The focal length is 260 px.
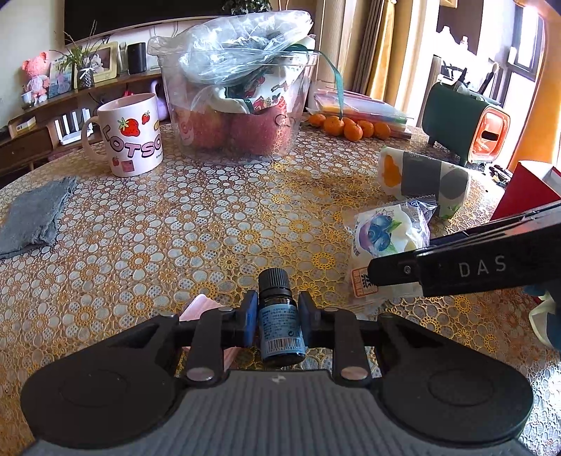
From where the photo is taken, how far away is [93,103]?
127.9 cm

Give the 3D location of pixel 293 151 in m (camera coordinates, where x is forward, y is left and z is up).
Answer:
(0.371, -0.024, 0.120)

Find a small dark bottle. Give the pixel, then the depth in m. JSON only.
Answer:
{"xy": [279, 317], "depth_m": 0.133}

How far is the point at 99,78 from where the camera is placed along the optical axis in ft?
3.887

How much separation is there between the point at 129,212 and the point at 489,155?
2.205ft

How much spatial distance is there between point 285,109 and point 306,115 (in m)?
0.213

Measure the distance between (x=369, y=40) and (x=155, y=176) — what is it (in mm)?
1582

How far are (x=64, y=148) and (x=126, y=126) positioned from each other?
5.112ft

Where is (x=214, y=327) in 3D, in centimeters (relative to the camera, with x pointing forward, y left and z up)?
(8.6, 2.2, -3.2)

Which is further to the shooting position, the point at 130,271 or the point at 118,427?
the point at 130,271

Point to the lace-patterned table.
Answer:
(175, 225)

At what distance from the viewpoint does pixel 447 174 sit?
0.749 ft

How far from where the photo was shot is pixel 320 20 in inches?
49.09

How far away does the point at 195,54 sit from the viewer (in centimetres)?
23.9

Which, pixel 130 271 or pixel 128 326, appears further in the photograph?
pixel 130 271

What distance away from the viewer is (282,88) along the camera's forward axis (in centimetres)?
30.3

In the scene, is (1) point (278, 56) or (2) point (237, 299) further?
(1) point (278, 56)

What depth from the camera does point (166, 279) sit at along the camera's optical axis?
7.36 inches

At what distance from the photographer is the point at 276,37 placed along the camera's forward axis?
11.17 inches
